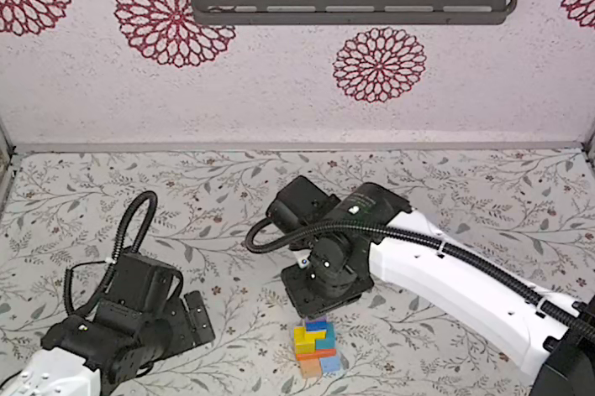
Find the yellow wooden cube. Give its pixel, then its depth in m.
(301, 332), 0.897 m
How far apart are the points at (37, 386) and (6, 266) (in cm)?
58.7
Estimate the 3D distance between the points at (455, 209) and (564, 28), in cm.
36.4
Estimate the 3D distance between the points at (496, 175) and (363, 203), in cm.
68.4
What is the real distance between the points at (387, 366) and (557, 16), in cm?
66.3
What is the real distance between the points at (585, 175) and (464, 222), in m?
0.281
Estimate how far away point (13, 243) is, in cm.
109.0
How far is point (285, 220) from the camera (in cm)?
69.0
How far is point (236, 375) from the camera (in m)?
0.937
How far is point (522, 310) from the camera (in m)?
0.516
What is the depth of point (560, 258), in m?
1.073
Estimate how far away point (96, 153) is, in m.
1.234
